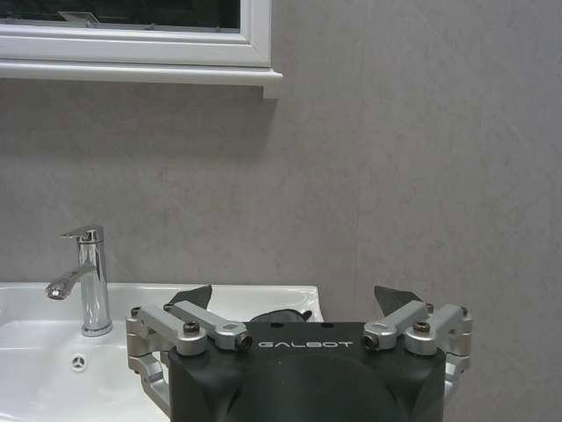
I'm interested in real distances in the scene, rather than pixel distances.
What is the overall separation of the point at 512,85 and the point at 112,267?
864 millimetres

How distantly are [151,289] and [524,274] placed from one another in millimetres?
760

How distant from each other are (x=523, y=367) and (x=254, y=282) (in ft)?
2.002

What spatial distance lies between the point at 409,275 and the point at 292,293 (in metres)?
0.245

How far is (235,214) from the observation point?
669 mm

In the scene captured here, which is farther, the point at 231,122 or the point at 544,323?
the point at 544,323

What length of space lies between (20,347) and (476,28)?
99.3 cm

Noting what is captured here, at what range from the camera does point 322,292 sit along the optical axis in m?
0.693

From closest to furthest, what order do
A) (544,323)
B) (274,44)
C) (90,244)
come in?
(90,244)
(274,44)
(544,323)

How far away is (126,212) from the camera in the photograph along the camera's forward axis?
659 millimetres

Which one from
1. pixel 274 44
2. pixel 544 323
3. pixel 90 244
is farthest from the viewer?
pixel 544 323

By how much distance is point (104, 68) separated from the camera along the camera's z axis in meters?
0.525

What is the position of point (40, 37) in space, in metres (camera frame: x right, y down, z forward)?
(-0.358, -0.268, 0.516)

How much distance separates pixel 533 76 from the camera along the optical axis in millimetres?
671

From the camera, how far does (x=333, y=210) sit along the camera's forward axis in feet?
2.223

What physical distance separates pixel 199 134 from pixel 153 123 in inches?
3.52

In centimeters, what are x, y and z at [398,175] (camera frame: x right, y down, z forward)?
(24.1, -7.5, 67.7)

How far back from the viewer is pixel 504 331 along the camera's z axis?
0.721 meters

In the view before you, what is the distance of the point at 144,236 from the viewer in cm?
66.5

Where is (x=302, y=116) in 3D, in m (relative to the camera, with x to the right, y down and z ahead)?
(0.050, -0.186, 0.657)

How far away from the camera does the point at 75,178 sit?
0.649 metres
